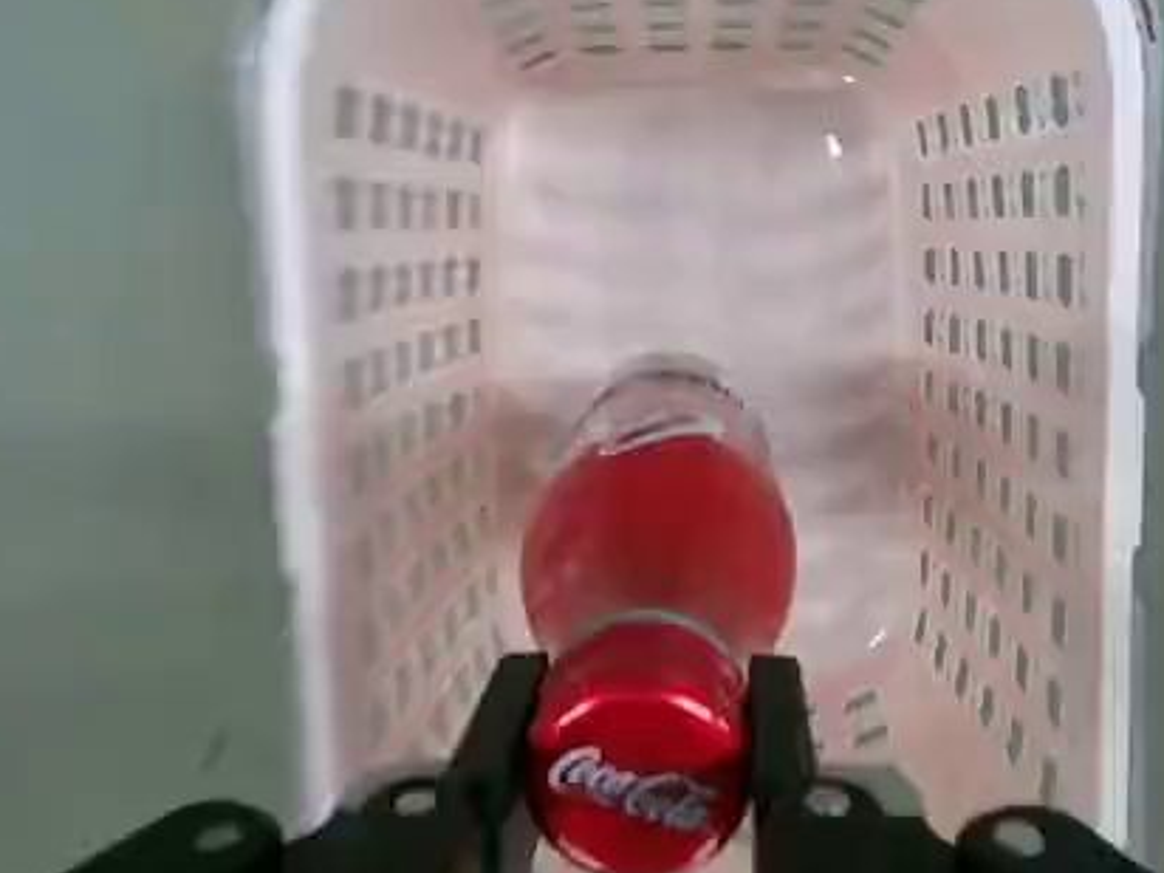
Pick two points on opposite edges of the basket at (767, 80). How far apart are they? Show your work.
Real span ≈ 19.7 cm
Opposite edges: (265, 292), (1143, 317)
Apparent span = √((1143 − 265)² + (317 − 292)²) = 878 px
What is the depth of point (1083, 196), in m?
0.259
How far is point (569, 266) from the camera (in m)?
0.405
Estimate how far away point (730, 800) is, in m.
0.126
